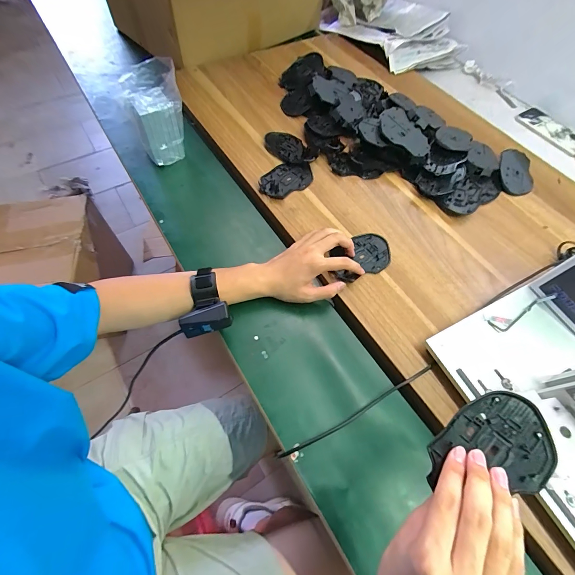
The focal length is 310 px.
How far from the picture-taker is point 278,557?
470 millimetres

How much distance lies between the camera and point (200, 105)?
67.9 cm

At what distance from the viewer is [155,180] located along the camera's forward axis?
0.585 metres

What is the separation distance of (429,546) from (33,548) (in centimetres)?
32.9

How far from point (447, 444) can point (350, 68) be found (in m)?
0.887

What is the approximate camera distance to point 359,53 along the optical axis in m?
0.807

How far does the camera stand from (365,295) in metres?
0.477

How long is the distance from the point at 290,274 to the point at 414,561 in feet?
1.072

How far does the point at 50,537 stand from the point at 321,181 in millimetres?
611

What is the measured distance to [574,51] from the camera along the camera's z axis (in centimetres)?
77.1

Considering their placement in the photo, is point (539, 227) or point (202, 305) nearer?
point (202, 305)

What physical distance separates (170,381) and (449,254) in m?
1.013

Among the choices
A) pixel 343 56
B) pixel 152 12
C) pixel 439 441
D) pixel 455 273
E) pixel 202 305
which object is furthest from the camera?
pixel 343 56

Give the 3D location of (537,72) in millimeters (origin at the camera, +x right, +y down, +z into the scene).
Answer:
(682, -587, 840)

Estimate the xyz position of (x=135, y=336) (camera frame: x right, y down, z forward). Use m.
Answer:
(-0.587, 0.189, 1.183)

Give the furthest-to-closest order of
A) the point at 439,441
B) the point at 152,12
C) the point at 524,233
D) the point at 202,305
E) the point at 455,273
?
the point at 152,12 > the point at 524,233 > the point at 455,273 > the point at 202,305 > the point at 439,441

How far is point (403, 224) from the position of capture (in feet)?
1.819

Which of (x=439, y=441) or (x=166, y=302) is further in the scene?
(x=166, y=302)

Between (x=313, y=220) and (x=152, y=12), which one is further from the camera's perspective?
(x=152, y=12)

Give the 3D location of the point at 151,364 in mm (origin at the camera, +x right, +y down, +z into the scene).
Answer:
(-499, 282, 1127)

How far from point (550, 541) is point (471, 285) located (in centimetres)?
32.3

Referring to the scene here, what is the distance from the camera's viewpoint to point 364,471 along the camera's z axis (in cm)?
40.3

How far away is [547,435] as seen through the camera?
0.273 m
